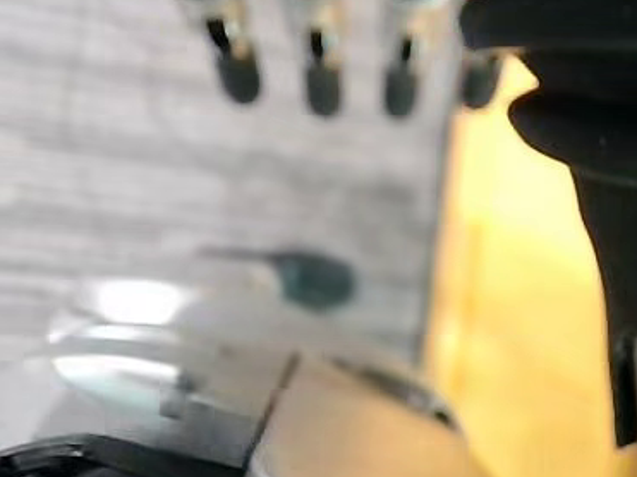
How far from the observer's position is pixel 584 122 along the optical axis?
61 mm

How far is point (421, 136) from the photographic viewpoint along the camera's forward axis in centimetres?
63.8

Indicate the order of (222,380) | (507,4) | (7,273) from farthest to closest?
1. (7,273)
2. (222,380)
3. (507,4)

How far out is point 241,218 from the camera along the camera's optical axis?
59.8cm

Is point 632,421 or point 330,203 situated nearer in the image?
point 632,421

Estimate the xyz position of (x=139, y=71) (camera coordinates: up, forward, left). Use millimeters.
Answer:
(191, 591, 202)

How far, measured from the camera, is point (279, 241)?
60.3 centimetres

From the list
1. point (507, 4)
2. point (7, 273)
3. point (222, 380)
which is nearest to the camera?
point (507, 4)

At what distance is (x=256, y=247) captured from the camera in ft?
1.96

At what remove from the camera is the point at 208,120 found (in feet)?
1.97

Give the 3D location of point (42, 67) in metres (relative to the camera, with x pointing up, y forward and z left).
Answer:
(0.188, 0.574, 0.301)

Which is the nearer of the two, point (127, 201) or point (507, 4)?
point (507, 4)

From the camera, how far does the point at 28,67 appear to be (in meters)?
0.57

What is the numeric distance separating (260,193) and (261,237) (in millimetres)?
52

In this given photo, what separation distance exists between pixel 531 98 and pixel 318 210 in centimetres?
54.3

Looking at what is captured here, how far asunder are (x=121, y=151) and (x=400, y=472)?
53.6 centimetres

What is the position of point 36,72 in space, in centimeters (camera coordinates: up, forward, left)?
(18.1, 57.2, 30.6)

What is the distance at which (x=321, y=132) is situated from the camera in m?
0.62

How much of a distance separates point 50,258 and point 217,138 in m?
0.22

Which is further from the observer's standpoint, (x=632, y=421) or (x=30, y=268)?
(x=30, y=268)

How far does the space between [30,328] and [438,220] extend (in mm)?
469

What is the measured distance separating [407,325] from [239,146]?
290mm

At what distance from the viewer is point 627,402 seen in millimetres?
74
